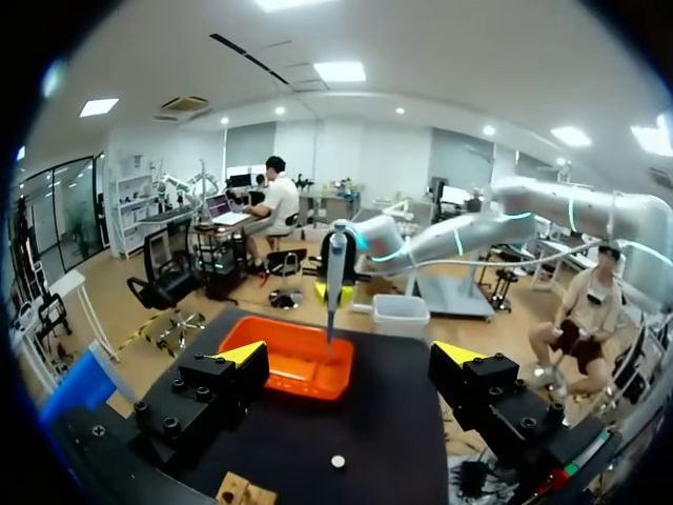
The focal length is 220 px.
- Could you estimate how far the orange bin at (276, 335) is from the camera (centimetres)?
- 53.9 cm
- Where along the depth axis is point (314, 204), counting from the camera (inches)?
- 158.4 in
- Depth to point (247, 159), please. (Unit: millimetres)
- 5028 mm
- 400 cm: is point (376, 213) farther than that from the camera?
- no
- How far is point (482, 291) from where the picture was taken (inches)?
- 95.7 in
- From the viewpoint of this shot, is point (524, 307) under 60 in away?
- no
